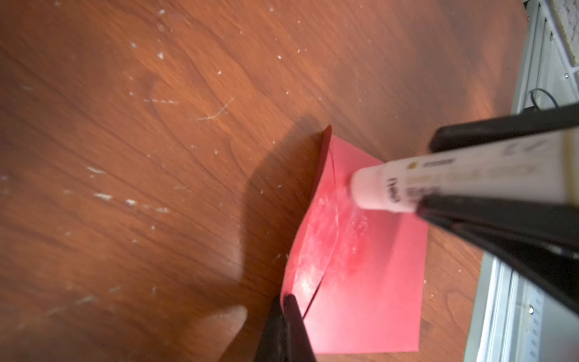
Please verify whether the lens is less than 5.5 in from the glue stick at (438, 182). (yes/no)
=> yes
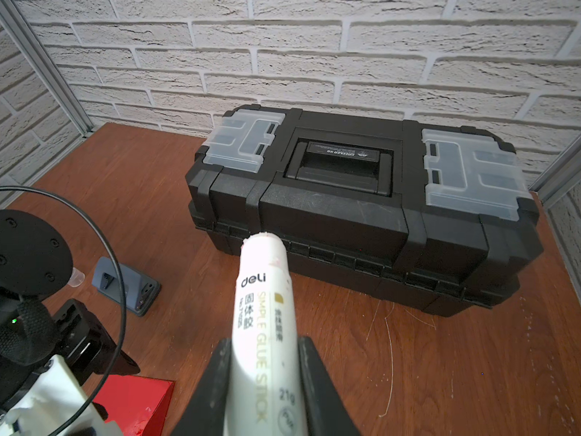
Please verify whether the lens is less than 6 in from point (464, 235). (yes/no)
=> no
